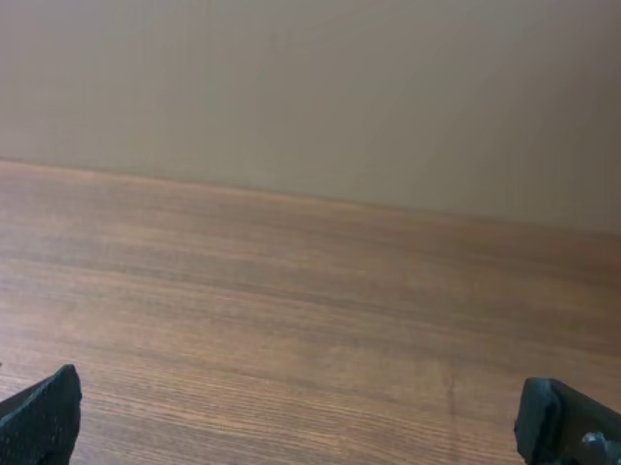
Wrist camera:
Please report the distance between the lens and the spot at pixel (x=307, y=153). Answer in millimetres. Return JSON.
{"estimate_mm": 618}
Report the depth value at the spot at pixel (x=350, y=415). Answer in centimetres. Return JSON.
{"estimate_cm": 31.5}
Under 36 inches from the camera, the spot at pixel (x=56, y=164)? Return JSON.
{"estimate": true}
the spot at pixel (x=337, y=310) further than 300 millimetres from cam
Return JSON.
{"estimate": true}
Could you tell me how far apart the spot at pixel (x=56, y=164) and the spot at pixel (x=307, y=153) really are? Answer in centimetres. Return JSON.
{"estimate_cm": 36.6}
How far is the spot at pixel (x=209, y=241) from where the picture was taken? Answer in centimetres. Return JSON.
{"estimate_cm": 50.9}
